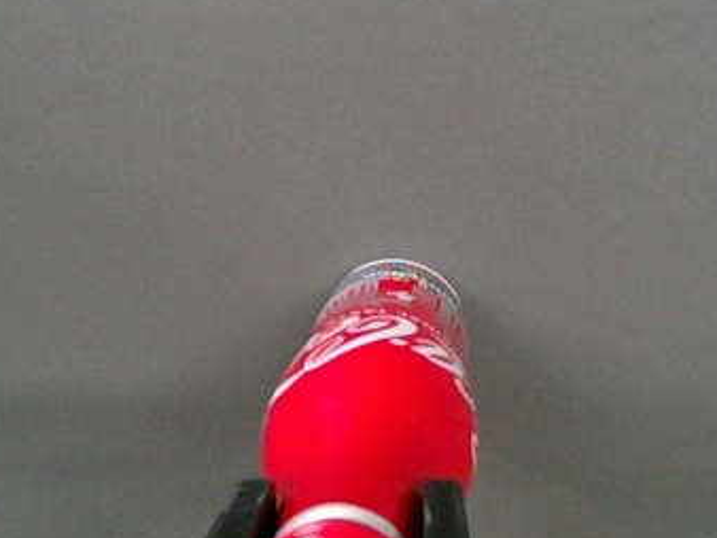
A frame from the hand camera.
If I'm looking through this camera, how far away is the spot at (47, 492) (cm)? About 32.5 centimeters from the camera.
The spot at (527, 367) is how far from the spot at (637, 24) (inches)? roughly 5.0 inches
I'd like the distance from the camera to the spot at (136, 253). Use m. Roughly 0.302 meters from the viewpoint.
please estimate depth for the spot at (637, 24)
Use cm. The camera is 27.1 centimeters from the spot at (637, 24).
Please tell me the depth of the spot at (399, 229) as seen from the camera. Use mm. About 292 millimeters.
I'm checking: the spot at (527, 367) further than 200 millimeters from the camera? Yes
